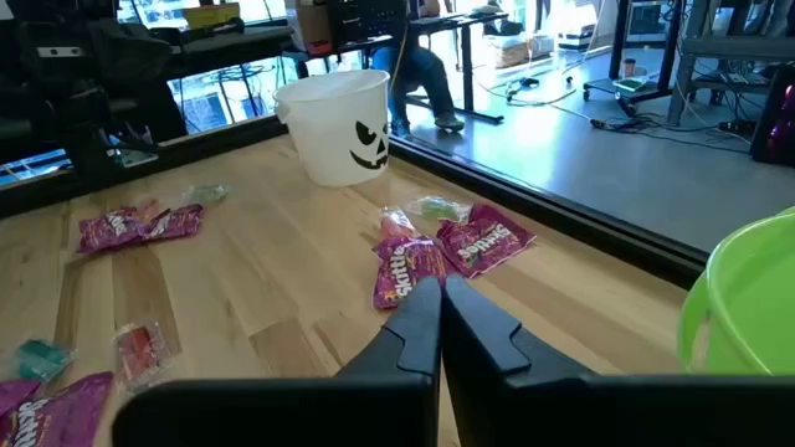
1. If I nudge the purple packet near (481, 242) horizontally to decrease its separation from the gripper, does it move left or right?
left
2. If the gripper slid straight sideways into the purple packet near (481, 242), which side of the purple packet near (481, 242), as the camera sees it, would take the hit, right or left?
left
